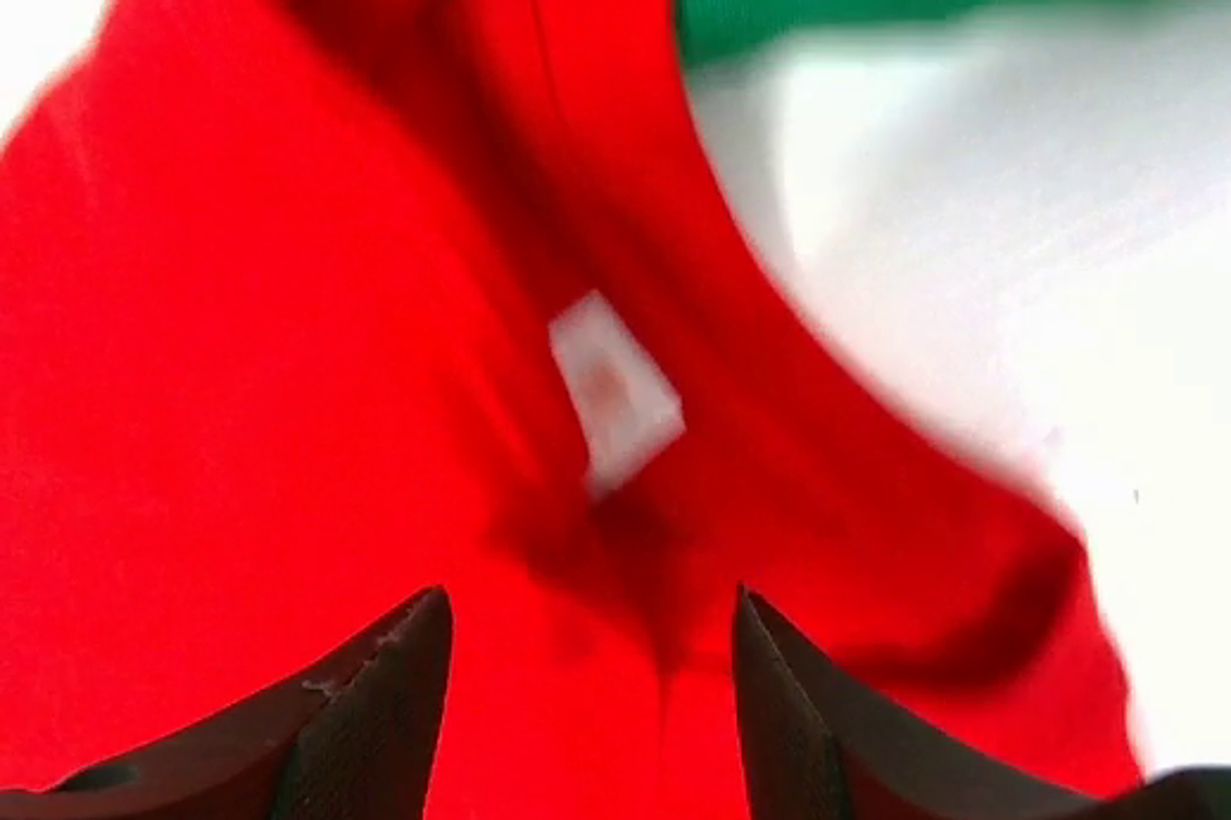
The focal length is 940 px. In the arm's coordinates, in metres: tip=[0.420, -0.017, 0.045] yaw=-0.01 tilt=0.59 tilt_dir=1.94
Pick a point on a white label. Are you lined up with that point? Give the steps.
White label: pixel (616, 393)
Spot straight below the gripper: (624, 558)
Offset right in the image ≈ 0.000 m
Offset up in the image ≈ 0.031 m
Image right, in the arm's axes = (cos(yaw), sin(yaw)) = (cos(-0.01), sin(-0.01)) = (1.000, -0.010)
Image up, in the arm's axes = (-sin(yaw), cos(yaw)) = (0.010, 1.000)
Move = offset right · image right + offset up · image up = 0.000 · (1.000, -0.010) + 0.031 · (0.010, 1.000) = (0.000, 0.031) m
Goal = tip + move = (0.420, -0.017) + (0.000, 0.031) = (0.420, 0.014) m
Length of the move = √(0.000² + 0.031²) = 0.031 m
Lined up (within 0.02 m)? 0.031 ≥ 0.02, so no
